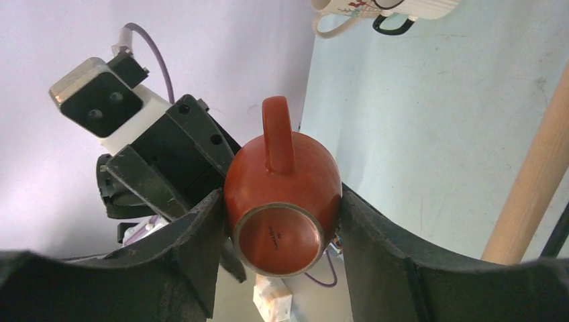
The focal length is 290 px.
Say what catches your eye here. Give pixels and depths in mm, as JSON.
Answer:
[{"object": "cup", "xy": [282, 194], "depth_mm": 116}]

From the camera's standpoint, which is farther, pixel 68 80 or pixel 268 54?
pixel 268 54

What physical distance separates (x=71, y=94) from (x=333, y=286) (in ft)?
2.158

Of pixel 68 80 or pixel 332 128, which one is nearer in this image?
pixel 68 80

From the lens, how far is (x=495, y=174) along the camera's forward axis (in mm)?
358

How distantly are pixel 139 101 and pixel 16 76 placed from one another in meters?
0.563

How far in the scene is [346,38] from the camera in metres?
0.604

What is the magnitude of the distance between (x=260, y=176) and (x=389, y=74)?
17.90 inches

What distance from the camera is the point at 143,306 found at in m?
0.058

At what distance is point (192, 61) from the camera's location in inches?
27.05

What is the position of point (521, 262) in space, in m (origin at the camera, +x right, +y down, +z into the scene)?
(0.030, 0.013, 0.036)

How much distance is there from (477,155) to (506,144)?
38mm

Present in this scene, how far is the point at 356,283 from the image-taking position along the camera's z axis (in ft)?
0.342

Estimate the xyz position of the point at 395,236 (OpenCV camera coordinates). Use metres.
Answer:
(0.032, 0.022, 0.085)

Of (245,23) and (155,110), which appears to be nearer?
(155,110)

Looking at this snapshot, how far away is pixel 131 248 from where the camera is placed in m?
0.073

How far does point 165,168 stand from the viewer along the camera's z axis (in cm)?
19.8

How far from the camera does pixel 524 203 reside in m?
0.164
